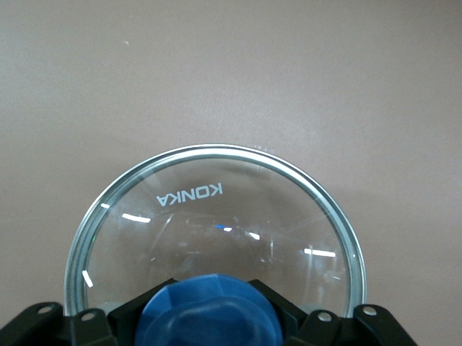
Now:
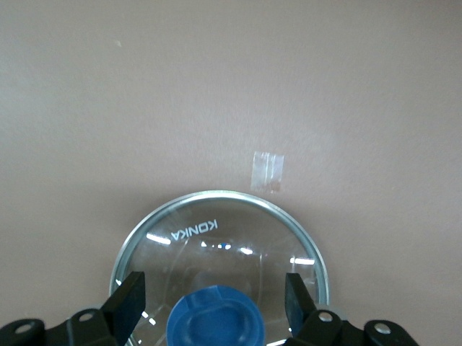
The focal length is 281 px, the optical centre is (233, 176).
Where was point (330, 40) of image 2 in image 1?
[319, 45]
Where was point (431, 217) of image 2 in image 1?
[400, 206]
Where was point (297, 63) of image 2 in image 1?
[287, 66]
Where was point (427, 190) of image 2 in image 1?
[398, 183]
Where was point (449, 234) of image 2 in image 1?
[415, 221]
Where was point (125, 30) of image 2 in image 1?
[133, 32]
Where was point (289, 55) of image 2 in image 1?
[280, 59]
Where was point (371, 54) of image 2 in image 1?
[355, 59]
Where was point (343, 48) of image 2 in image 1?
[330, 53]
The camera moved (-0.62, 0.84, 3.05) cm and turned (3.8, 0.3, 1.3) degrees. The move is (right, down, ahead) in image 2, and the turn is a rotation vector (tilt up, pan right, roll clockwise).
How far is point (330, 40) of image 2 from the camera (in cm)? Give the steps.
In image 1: (319, 45)
Lens distortion: small
Corrected for the turn = (319, 45) rotated by (-3.8, -0.3, -1.3) degrees = (312, 65)
Parallax in y = 65 - 40 = 25 px
Pixels from centre = 65 - 176 = -111 px
Depth = (focal length * move down - pixels from centre * move ahead) / parallax = (281 * 0.84 - (-111) * 3.05) / 25 = (236.04 - (-338.55)) / 25 = 574.59 / 25 = 23.0 cm
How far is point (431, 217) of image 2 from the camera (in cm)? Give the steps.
In image 1: (400, 206)
Lens distortion: small
Corrected for the turn = (400, 206) rotated by (-3.8, -0.3, -1.3) degrees = (400, 221)
Parallax in x = 400 - 431 = -31 px
Pixels from centre = 400 - 233 = 167 px
Depth = (focal length * move right - pixels from centre * move ahead) / parallax = (281 * (-0.62) - 167 * 3.05) / (-31) = (-174.22 - 509.35) / (-31) = -683.57 / (-31) = 22.1 cm
